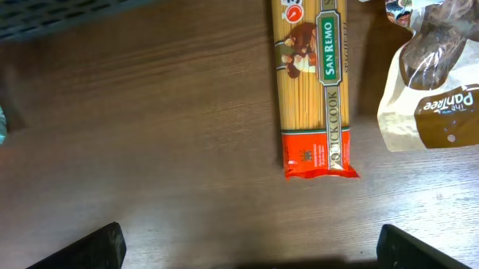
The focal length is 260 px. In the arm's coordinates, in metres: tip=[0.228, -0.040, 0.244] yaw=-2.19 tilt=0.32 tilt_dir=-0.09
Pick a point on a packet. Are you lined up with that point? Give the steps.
Packet: pixel (442, 111)
Where the gripper would land: (284, 142)
Gap right in the image: about 0.175 m
Gap up in the image: about 0.041 m
Image right, in the arm's axes = (cos(yaw), sin(yaw)) = (cos(-2.19), sin(-2.19)) = (-0.580, -0.814)
Image up, in the arm's axes = (-sin(yaw), cos(yaw)) = (0.814, -0.580)
Move = gap right * image right + gap up * image up = 0.175 * (-0.580, -0.814) + 0.041 * (0.814, -0.580) = (-0.068, -0.166) m
Target = tip + move = (0.228, -0.040) + (-0.068, -0.166) = (0.160, -0.206) m
Distance to move = sqrt((-0.068)^2 + (-0.166)^2) = 0.179 m
Lined up (within 0.02 m)? 0.179 >= 0.02, so no
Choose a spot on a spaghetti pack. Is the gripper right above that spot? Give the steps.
Spaghetti pack: pixel (310, 20)
Where the gripper would land: (284, 142)
Gap right in the image: about 0.026 m
Gap up in the image: about 0.140 m
Image right, in the arm's axes = (cos(yaw), sin(yaw)) = (cos(-2.19), sin(-2.19)) = (-0.580, -0.814)
Image up, in the arm's axes = (-sin(yaw), cos(yaw)) = (0.814, -0.580)
Move = gap right * image right + gap up * image up = 0.026 * (-0.580, -0.814) + 0.140 * (0.814, -0.580) = (0.099, -0.102) m
Target = tip + move = (0.228, -0.040) + (0.099, -0.102) = (0.327, -0.142) m
Distance to move = sqrt(0.099^2 + (-0.102)^2) = 0.142 m
Lined up (within 0.02 m)? 0.142 >= 0.02, so no
